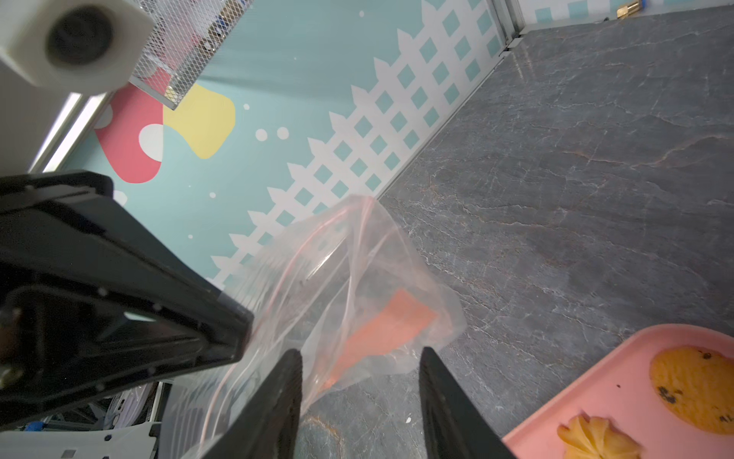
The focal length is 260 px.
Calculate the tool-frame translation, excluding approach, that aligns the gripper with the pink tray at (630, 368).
right by 0.19m, down by 0.08m

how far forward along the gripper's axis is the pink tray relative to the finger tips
0.06m

